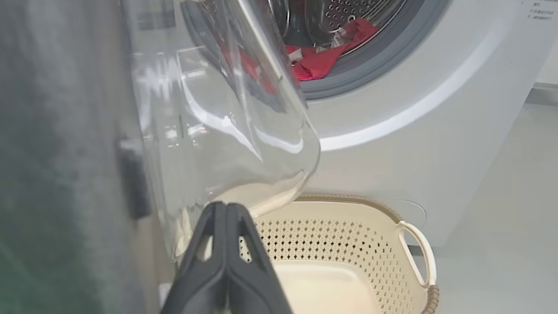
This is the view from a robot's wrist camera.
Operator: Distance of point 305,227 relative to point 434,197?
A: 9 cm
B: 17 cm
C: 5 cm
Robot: B
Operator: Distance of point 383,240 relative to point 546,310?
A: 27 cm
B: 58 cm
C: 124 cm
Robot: A
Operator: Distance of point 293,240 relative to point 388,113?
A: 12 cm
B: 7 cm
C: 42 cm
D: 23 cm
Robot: D
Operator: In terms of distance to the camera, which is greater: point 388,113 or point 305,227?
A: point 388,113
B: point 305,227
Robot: B
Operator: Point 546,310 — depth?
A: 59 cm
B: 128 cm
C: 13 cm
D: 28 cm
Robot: A
